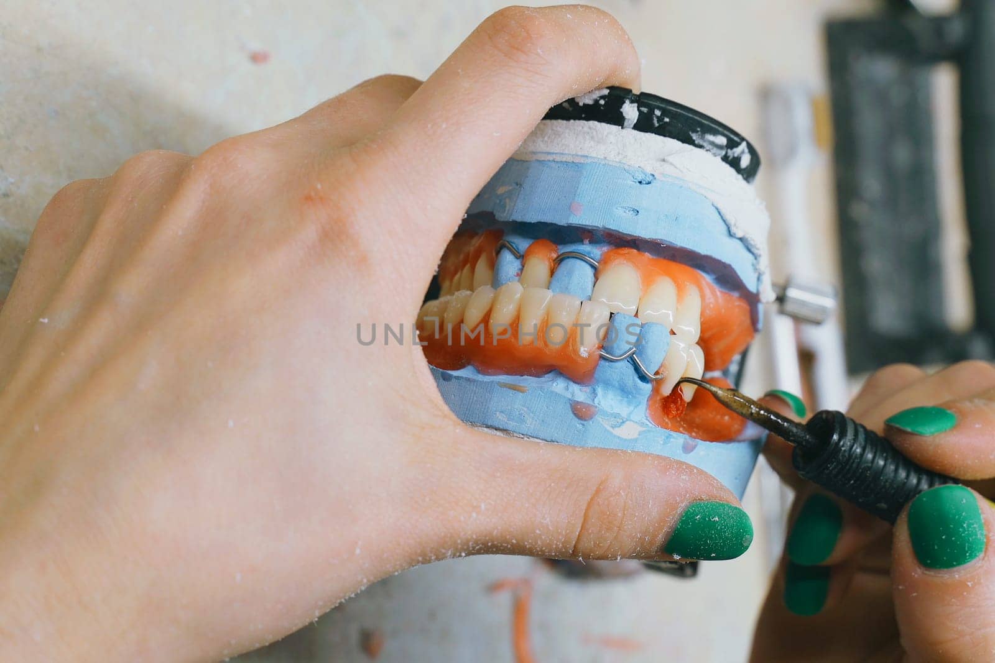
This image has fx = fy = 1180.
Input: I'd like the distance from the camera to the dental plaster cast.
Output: about 220 mm
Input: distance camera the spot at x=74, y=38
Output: about 258 mm
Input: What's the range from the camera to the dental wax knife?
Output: about 228 mm
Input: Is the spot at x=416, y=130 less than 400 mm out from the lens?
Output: yes
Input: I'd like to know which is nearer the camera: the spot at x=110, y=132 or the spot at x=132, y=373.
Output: the spot at x=132, y=373
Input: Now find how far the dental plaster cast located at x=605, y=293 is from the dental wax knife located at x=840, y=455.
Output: about 56 mm
